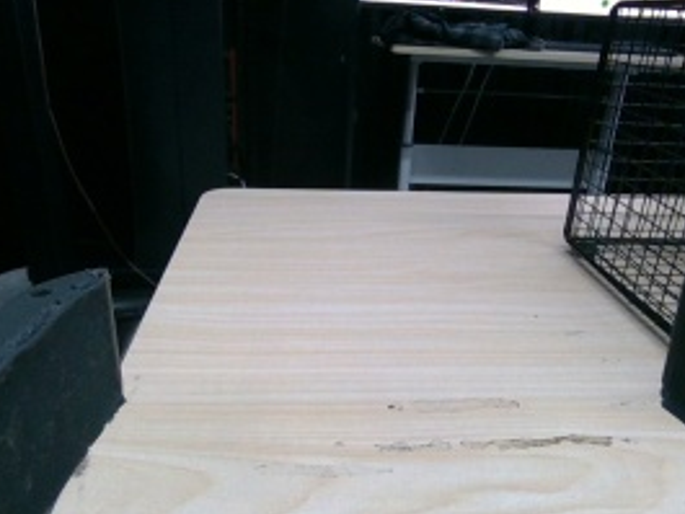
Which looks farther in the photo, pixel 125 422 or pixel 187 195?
pixel 187 195

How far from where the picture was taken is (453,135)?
6.932ft

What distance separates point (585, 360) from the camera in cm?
28.2

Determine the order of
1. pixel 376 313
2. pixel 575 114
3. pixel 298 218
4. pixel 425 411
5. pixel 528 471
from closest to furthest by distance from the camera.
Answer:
pixel 528 471 → pixel 425 411 → pixel 376 313 → pixel 298 218 → pixel 575 114

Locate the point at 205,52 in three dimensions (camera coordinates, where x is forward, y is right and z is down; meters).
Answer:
(1.440, -0.354, -0.528)

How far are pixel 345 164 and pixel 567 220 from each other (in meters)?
1.35

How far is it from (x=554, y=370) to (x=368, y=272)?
0.14 meters

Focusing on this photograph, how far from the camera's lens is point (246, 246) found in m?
0.40

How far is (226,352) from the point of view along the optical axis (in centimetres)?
27.4

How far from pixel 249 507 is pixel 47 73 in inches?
54.48

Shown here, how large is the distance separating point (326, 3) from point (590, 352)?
1473 mm

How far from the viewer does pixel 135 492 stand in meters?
0.19

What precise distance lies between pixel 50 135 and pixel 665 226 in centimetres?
128.5

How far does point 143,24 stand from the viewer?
138.8 cm

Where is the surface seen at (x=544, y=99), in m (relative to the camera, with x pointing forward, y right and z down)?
(2.095, 0.756, -0.592)

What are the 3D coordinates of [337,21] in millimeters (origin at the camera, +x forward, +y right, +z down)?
(1562, -15, -659)

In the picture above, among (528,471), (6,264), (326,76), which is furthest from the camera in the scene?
(326,76)

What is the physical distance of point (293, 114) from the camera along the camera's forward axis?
170.5cm

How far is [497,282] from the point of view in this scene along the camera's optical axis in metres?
0.36

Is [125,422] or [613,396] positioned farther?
[613,396]

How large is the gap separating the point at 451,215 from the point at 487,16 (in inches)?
65.65

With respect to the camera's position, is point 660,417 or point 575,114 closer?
point 660,417

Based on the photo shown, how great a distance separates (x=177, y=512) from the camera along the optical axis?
0.612ft
